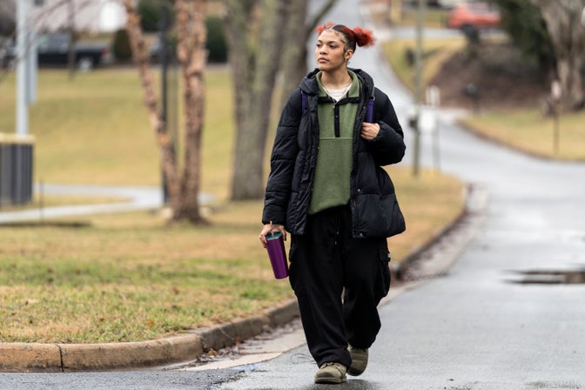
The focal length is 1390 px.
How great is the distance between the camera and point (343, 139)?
308 inches

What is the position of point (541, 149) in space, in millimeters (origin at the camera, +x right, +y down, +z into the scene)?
(7547, -1388, 42273)

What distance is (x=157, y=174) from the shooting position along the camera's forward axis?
43177 millimetres

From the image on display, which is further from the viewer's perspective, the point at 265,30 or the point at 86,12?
the point at 86,12

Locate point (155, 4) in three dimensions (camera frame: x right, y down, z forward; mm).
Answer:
(-7054, -9786, 71705)

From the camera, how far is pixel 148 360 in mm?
8850

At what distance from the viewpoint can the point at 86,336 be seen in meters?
8.92

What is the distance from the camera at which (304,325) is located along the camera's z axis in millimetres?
8032

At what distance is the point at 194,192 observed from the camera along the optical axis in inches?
801

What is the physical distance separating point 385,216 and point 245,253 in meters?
8.26

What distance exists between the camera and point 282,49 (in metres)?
31.8

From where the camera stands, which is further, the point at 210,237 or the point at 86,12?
the point at 86,12

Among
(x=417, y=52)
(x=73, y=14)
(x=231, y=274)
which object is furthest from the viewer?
(x=417, y=52)

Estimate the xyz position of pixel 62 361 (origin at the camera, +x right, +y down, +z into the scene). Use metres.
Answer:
(-1.40, 1.01, 8.47)

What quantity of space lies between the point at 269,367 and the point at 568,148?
34.7 m

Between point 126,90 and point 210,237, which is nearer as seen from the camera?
point 210,237

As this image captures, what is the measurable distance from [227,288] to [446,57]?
50868mm

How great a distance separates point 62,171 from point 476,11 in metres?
31.3

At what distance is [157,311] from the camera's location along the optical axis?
10304 millimetres

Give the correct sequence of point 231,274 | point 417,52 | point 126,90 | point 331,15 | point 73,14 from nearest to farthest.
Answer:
1. point 231,274
2. point 73,14
3. point 417,52
4. point 126,90
5. point 331,15

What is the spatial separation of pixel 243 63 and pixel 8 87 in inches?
1574

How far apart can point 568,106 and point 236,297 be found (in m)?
40.1

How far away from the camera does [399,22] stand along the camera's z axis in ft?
262
